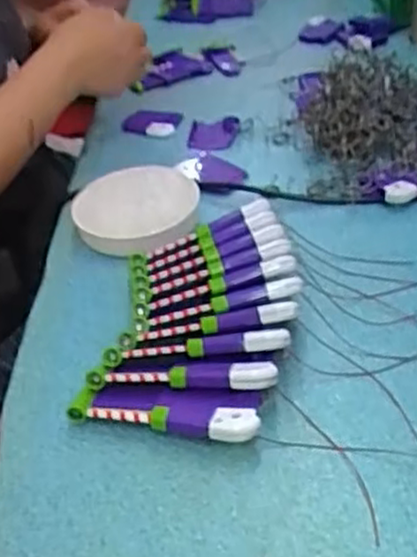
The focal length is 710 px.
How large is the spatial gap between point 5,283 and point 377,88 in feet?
1.503

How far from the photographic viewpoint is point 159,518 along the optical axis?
403mm

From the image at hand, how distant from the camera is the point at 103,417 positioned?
0.453m

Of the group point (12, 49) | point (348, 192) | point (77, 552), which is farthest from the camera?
point (12, 49)

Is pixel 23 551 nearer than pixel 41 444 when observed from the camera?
Yes

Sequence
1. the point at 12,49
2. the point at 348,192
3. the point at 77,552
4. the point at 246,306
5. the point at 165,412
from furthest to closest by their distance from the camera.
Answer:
1. the point at 12,49
2. the point at 348,192
3. the point at 246,306
4. the point at 165,412
5. the point at 77,552

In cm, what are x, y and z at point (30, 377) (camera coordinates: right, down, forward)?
(-12.1, 6.8, 50.4)

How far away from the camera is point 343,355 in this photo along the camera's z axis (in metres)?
0.488

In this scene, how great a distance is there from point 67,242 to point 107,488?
251mm

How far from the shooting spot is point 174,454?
43.8 cm

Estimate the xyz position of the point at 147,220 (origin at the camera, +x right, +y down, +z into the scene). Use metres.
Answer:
(-0.050, -0.048, 0.598)

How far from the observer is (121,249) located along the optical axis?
0.599 meters

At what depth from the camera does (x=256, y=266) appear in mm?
513

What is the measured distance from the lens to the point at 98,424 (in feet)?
1.496

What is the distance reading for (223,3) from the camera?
123.1 cm

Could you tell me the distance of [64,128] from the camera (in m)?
1.753

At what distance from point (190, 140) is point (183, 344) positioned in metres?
0.381

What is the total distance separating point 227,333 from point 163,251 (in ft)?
0.350

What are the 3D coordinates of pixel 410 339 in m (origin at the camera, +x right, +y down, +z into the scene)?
(0.143, 0.043, 0.493)

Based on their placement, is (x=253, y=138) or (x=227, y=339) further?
(x=253, y=138)

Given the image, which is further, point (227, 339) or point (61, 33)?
point (61, 33)

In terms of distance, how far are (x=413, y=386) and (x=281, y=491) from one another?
11.9cm

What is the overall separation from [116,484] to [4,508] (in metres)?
0.063
